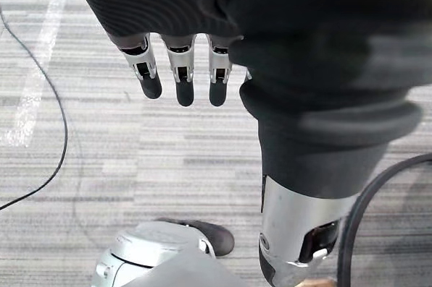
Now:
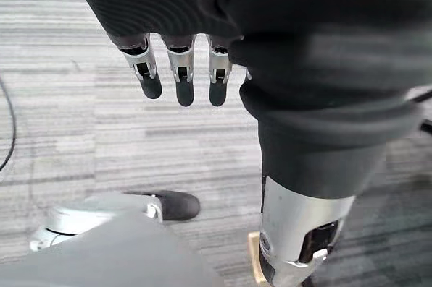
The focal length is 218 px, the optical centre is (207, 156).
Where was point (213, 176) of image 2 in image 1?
[248, 210]
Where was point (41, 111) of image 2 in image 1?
[93, 135]
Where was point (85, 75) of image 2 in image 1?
[134, 105]
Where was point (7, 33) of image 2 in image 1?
[73, 66]
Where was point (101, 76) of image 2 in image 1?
[148, 106]
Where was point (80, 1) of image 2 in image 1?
hidden
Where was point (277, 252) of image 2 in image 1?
on the gripper
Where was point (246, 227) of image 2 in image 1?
hidden
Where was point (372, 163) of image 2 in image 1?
on the gripper
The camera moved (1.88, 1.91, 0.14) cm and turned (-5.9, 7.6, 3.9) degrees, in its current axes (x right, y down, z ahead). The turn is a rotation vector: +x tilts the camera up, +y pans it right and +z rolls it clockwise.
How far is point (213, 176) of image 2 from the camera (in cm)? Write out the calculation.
Match in image 1: (248, 210)
Lens distortion: small
Without the rotation = (248, 210) rotated by (5.9, -7.6, -3.9) degrees = (221, 184)
Parallax in x = 221 - 213 = 8 px, too small to triangulate
Estimated depth: about 54.3 cm
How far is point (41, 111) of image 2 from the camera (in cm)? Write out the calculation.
Match in image 1: (93, 135)
Lens distortion: small
Without the rotation = (93, 135) rotated by (5.9, -7.6, -3.9) degrees = (49, 119)
Parallax in x = 49 - 41 = 8 px, too small to triangulate
Estimated depth: about 52.5 cm
